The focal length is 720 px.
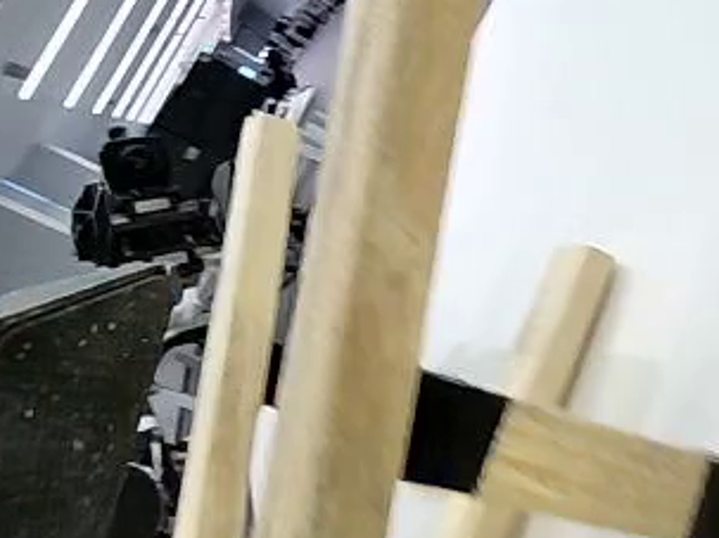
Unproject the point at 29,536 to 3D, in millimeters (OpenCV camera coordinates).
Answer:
(-31, 26, 78)

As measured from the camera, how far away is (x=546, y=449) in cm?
17.7

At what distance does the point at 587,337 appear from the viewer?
340mm

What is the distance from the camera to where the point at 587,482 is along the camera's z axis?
17.9 cm

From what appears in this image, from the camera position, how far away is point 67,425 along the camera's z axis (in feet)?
0.270

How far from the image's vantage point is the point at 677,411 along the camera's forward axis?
0.866 ft

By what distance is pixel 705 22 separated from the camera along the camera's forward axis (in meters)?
0.382

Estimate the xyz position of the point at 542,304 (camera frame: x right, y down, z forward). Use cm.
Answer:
(8.8, 1.8, 34.1)

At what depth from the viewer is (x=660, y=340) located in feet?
0.948

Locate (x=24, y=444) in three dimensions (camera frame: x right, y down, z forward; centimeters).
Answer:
(-3.2, 1.7, 7.7)

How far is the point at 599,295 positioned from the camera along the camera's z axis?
33.4 centimetres

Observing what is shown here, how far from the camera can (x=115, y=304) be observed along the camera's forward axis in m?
0.090
